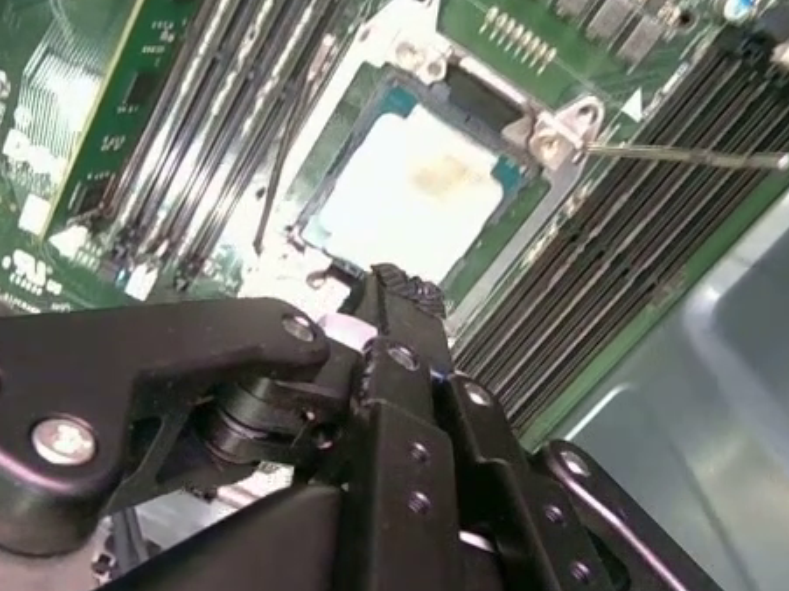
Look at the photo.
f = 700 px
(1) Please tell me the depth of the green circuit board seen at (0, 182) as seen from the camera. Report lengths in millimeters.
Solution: 215
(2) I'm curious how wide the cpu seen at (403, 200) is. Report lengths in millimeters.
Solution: 43
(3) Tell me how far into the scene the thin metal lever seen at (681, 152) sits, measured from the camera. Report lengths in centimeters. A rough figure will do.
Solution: 19
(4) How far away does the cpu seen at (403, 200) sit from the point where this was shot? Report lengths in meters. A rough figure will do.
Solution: 0.20
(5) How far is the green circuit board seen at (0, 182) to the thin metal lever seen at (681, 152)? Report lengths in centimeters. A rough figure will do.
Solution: 20
